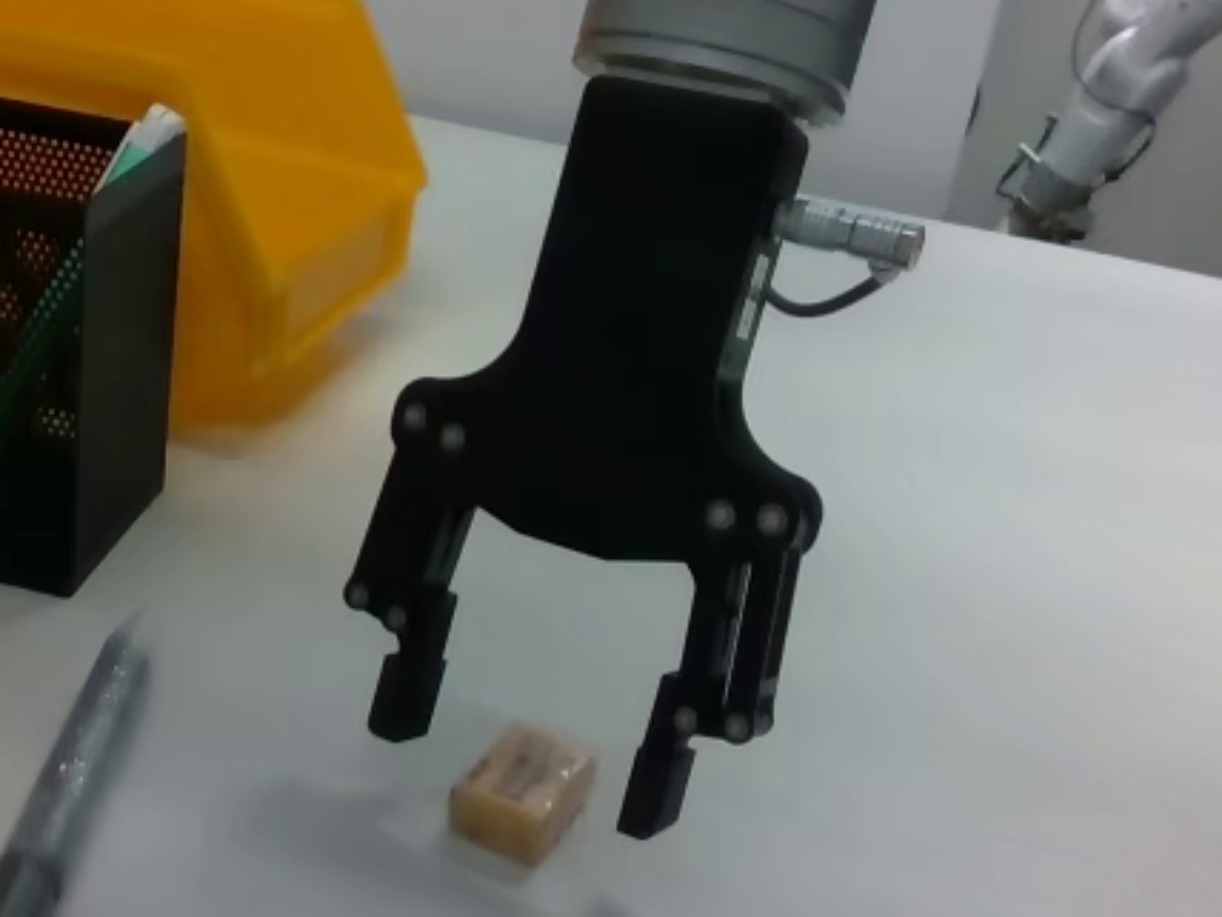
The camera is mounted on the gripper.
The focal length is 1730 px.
<question>Compute the depth of the eraser near (521,789) in camera coordinates. Answer in centimeters. Leave out the unit.</question>
<answer>38.1</answer>
<question>Give your best guess for how wide the eraser near (521,789) is. Answer in centimeters. Leave out the unit.</question>
<answer>2.6</answer>
